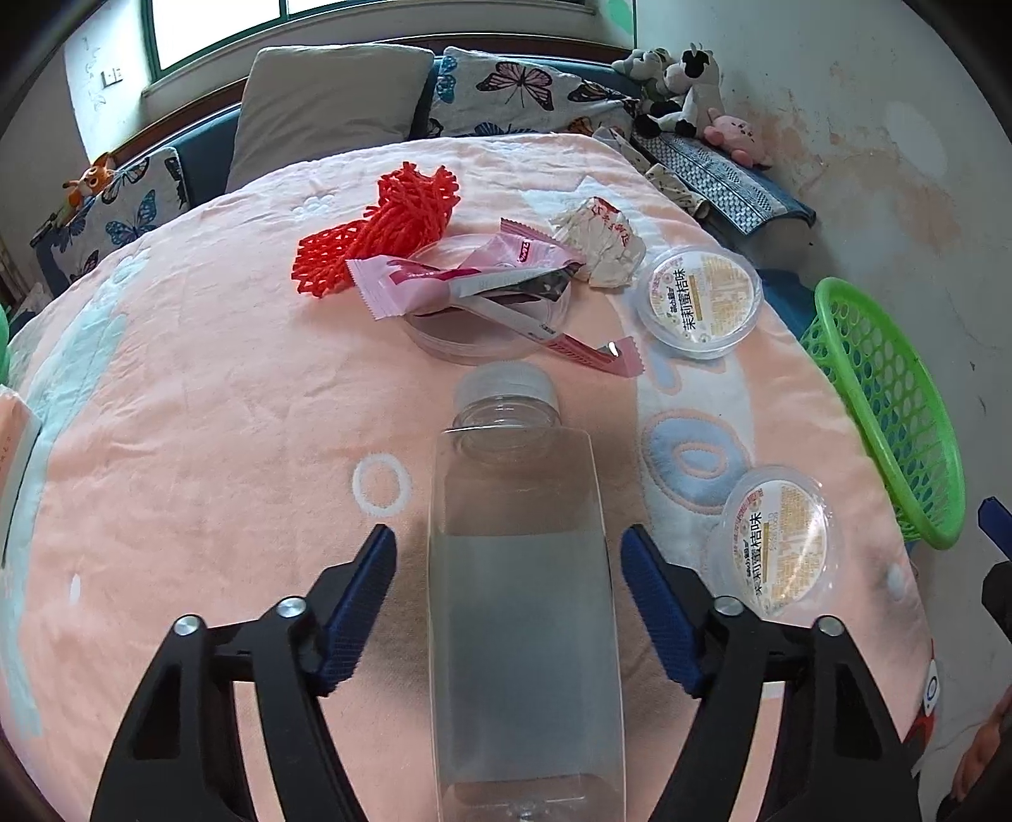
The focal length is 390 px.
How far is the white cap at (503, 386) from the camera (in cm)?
14.1
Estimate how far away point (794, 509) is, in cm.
12.5
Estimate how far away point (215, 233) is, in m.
0.262
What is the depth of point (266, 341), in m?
0.191
